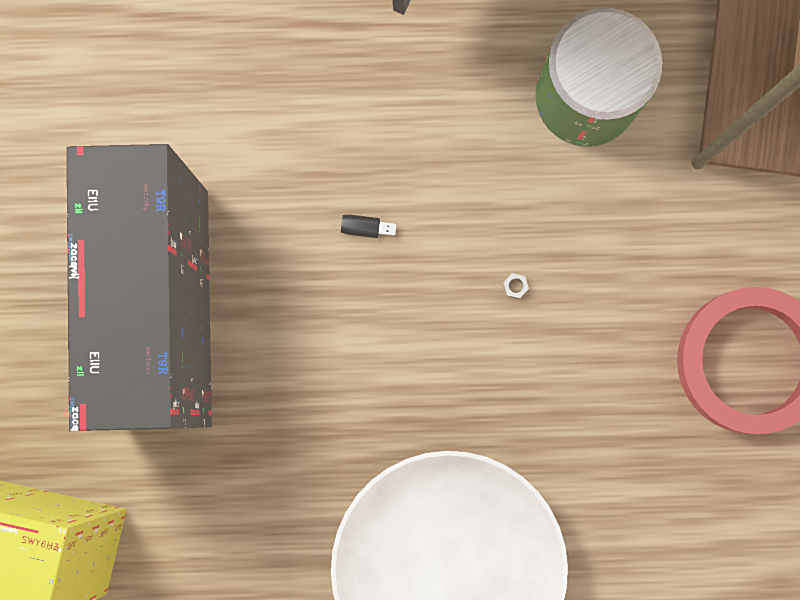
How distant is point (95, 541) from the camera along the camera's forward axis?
1004mm

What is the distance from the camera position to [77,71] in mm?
1123

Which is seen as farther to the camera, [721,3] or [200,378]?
[721,3]

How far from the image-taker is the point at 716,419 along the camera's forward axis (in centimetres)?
108.0

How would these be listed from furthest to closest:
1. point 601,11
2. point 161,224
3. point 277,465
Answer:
point 277,465 > point 601,11 > point 161,224

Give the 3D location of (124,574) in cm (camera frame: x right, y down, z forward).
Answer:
(-19.4, 19.3, 109.6)

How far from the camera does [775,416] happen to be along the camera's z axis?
108.0 centimetres

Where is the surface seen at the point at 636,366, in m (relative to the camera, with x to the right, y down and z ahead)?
(0.168, 0.047, 1.107)

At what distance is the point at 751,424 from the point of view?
3.543ft

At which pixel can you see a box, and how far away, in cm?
(137, 290), 91.6 cm

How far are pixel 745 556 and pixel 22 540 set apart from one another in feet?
1.650

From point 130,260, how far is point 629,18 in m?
0.361

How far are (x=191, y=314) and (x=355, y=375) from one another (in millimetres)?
149

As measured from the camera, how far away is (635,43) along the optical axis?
101.3 cm

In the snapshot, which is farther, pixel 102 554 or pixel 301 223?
pixel 301 223

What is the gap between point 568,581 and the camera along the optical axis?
109.6 cm

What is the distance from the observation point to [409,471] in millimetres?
1073

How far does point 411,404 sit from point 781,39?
0.371 metres
